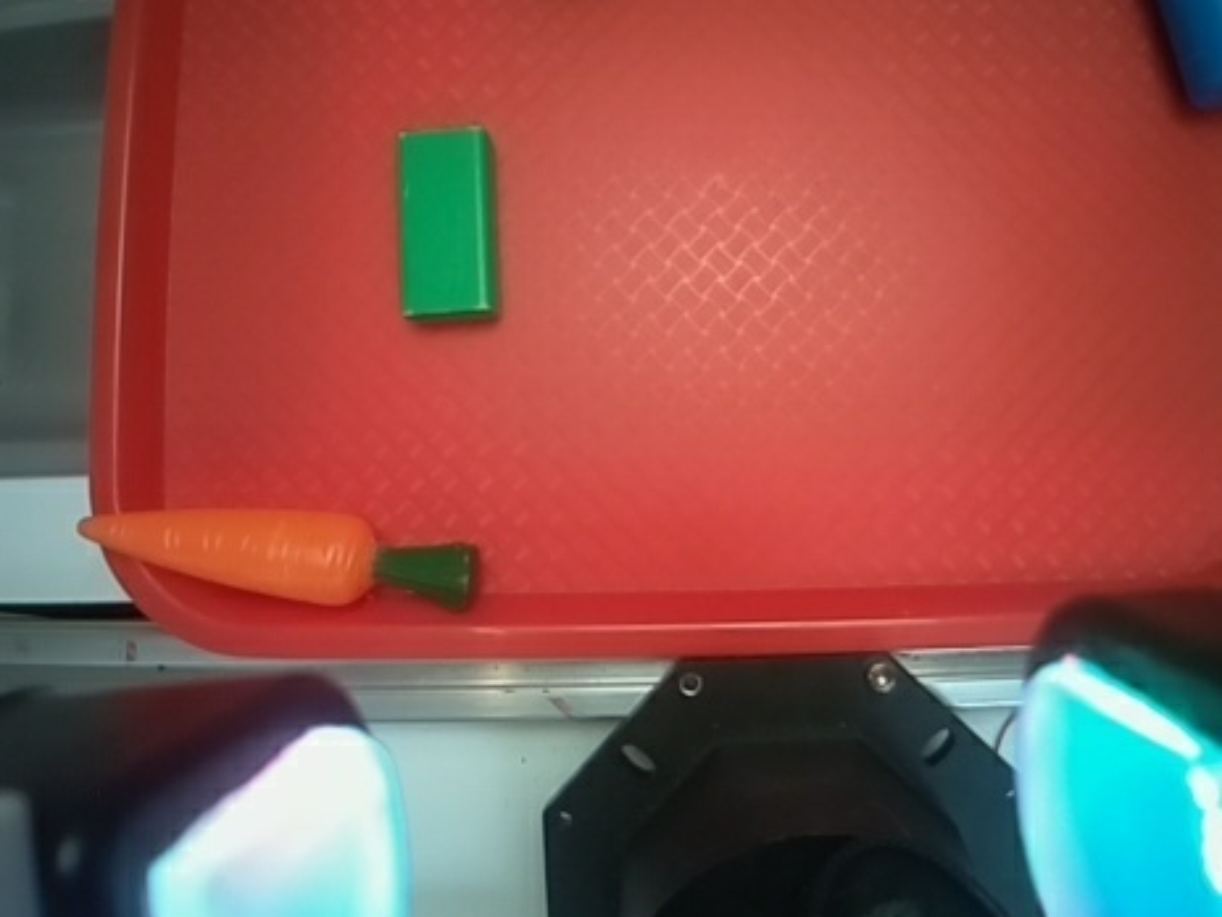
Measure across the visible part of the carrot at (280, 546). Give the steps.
Physical size ≈ 2.6 cm
Endpoints: (275, 597), (284, 511)
Size in pixels = √((284 - 275)² + (597 - 511)²) = 86 px
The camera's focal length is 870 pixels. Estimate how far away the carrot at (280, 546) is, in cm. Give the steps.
Distance from the camera = focal length · physical size / size in pixels = 870 · 2.6 / 86 = 26.3 cm
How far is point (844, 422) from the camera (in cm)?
28.1
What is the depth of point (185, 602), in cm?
26.0
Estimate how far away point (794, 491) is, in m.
0.280
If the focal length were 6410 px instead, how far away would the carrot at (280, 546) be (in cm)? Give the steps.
Distance from the camera = focal length · physical size / size in pixels = 6410 · 2.6 / 86 = 193.8 cm
